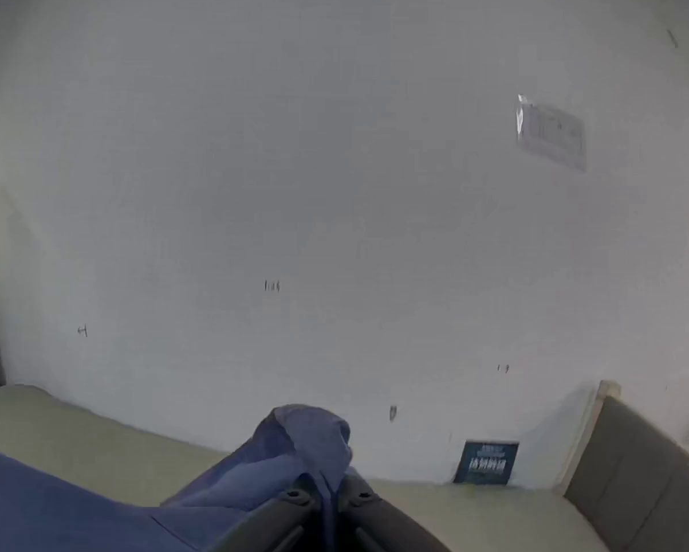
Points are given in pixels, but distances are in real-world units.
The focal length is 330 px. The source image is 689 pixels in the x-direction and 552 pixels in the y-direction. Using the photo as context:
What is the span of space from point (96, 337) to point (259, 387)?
56.5 centimetres

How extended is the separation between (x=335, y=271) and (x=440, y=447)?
549 mm

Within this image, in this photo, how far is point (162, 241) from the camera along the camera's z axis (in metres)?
0.78

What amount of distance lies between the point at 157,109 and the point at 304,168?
489 mm

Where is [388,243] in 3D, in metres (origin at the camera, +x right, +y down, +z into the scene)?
(0.102, -0.078, 0.760)

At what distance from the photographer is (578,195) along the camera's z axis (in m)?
0.73

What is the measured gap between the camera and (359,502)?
0.08 metres

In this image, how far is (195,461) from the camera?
0.69 metres

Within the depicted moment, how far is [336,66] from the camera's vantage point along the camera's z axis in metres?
0.74

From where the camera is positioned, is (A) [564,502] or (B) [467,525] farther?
(A) [564,502]

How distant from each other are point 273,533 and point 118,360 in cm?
101.2

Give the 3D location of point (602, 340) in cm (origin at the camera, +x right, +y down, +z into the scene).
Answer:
(75.4, 15.2, 74.2)

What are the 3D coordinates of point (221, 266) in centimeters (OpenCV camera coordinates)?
(-30.5, -2.9, 77.9)

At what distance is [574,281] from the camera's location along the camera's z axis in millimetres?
740

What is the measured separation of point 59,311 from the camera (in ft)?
2.67

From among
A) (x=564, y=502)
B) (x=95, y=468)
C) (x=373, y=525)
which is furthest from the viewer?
(x=564, y=502)

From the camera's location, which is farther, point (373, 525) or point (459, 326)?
point (459, 326)

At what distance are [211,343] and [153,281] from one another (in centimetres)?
23.9

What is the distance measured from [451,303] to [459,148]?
0.38m

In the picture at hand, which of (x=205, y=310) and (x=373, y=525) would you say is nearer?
(x=373, y=525)

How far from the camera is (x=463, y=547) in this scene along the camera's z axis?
0.49 m

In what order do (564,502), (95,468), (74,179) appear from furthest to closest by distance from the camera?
(74,179), (564,502), (95,468)

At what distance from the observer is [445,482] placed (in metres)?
0.77
